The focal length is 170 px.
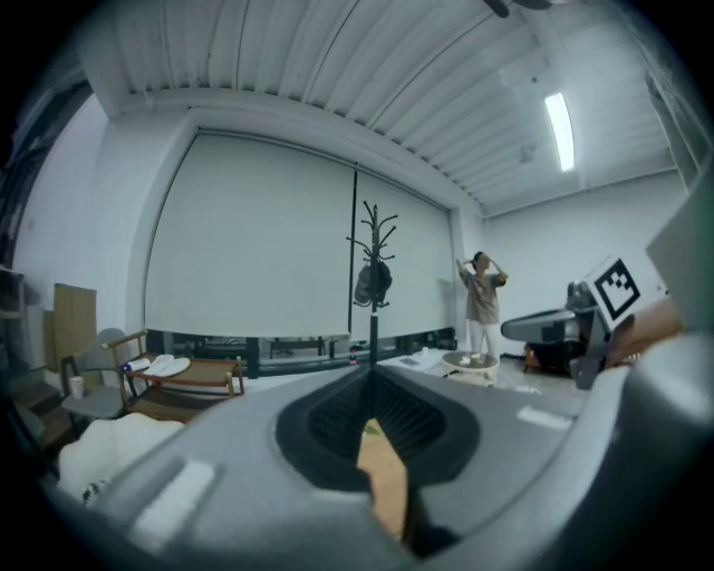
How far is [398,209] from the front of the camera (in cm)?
199.8

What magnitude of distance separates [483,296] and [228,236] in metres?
2.710

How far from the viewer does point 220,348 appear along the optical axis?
1.231 metres

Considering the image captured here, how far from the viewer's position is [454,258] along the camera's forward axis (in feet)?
8.170

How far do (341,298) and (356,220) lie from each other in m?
0.806

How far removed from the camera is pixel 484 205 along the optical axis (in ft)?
9.009

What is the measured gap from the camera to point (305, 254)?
4.517 ft

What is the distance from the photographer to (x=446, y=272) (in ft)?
7.885

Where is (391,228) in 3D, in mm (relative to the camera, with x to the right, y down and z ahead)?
(265, -601, 1900)

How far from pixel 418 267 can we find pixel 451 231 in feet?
3.520

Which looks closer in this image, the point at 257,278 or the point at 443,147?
the point at 257,278

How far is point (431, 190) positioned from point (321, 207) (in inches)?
62.52

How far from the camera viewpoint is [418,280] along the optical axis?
206.0cm

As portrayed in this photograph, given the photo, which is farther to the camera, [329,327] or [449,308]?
[449,308]

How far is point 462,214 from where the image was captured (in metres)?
2.481

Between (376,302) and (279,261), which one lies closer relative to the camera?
(376,302)

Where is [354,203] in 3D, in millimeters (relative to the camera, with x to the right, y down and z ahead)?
(-147, -800, 1672)
